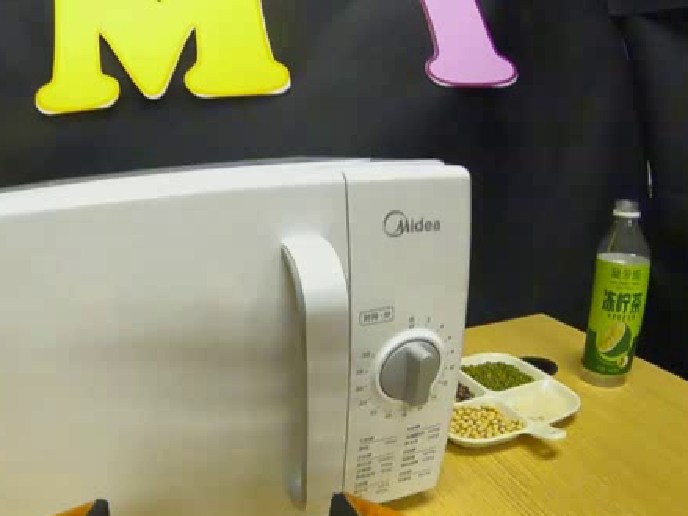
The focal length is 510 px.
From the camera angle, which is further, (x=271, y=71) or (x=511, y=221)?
(x=511, y=221)

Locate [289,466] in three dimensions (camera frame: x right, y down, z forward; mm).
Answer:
(-26, 129, 252)

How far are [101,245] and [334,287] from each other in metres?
0.10

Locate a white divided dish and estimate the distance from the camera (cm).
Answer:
[516,394], 45.3 cm

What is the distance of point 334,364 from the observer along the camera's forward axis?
22.6 cm

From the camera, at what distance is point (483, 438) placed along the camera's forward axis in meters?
0.38

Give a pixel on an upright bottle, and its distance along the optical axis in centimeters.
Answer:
(618, 292), 44.7 centimeters

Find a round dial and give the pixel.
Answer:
[409, 370]

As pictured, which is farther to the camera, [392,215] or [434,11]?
[434,11]

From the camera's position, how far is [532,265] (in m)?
0.83

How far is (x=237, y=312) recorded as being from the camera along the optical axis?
8.59 inches

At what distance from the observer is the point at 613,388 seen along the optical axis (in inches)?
18.59

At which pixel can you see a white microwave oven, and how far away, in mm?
[108,347], 197 mm

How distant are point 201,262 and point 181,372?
0.196ft

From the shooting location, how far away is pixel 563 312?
883 millimetres

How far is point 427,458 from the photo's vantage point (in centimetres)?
29.0

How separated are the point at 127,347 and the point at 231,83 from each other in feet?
1.73

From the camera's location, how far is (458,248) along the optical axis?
258 mm

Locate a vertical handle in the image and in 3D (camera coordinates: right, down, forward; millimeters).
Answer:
[317,370], at (-11, 58, 223)

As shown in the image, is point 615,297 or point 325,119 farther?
point 325,119

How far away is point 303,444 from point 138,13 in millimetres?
638

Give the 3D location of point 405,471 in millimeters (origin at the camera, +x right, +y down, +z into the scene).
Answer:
(44, 148, 286)
